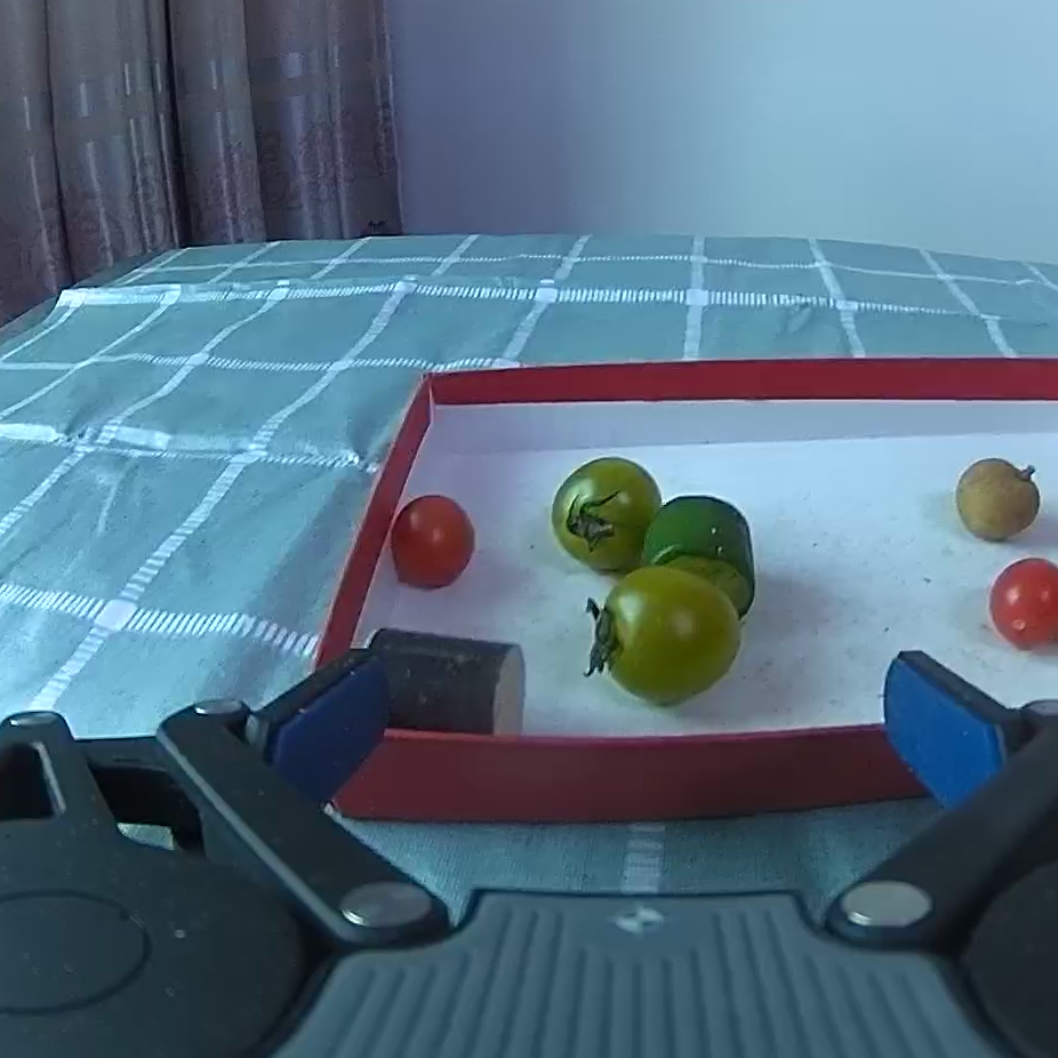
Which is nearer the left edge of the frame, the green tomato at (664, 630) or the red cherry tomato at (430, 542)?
the red cherry tomato
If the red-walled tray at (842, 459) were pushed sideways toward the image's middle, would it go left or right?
left
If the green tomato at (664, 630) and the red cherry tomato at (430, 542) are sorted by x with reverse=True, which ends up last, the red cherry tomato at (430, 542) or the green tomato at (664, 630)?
the red cherry tomato
